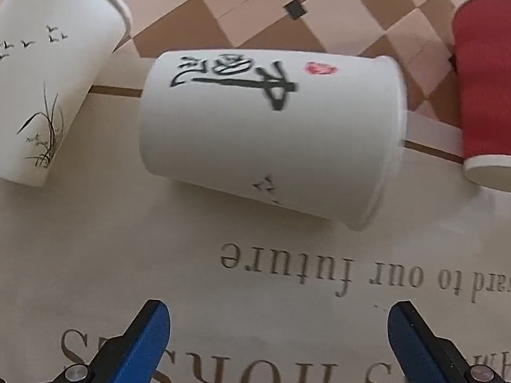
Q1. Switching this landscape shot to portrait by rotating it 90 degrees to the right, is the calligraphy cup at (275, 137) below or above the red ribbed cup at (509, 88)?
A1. above

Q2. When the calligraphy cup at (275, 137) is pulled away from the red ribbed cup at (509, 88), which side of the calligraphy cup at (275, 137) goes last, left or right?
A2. right

